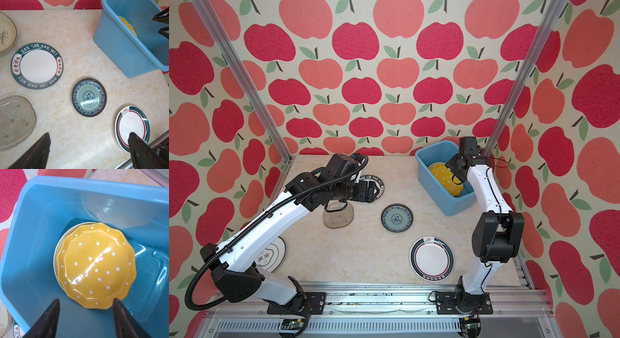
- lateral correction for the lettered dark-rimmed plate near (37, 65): 20 cm left
